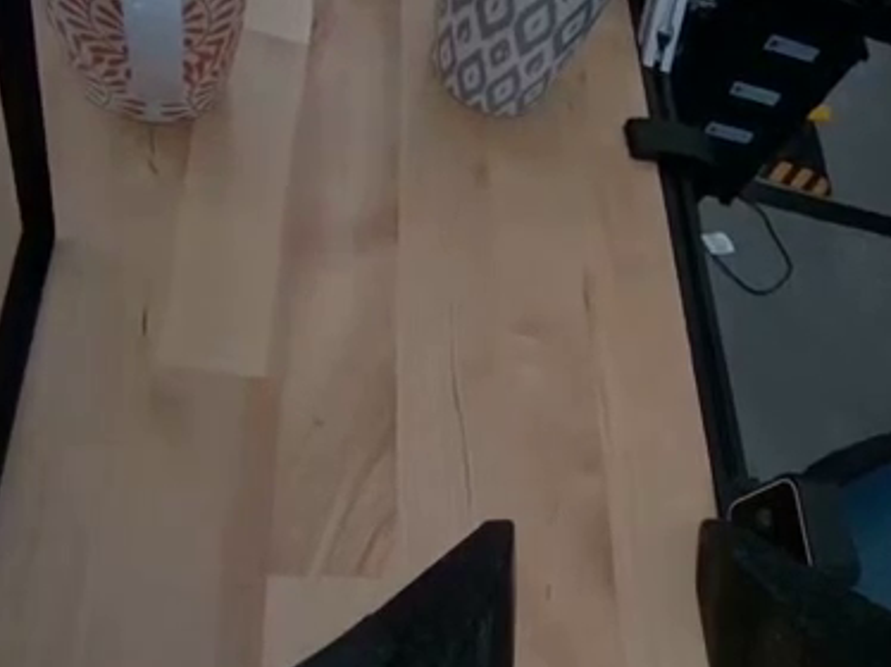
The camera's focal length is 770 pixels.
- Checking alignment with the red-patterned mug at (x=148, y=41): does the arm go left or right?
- Left, I think.
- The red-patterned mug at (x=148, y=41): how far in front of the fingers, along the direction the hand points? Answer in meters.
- It's 0.233m.
